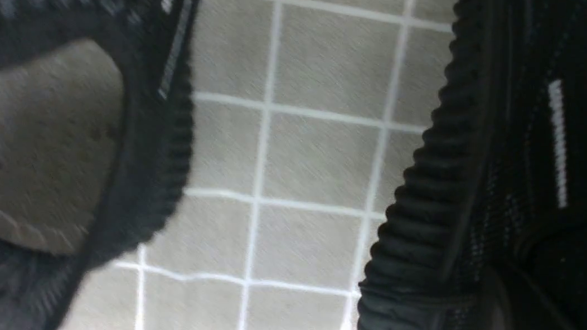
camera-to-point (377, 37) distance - 197 millimeters
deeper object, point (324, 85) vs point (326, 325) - point (326, 325)
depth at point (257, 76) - 202 millimeters
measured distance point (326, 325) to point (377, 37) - 133 millimeters
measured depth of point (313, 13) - 195 millimeters
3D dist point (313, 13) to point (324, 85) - 27 millimeters
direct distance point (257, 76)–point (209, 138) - 32 millimeters
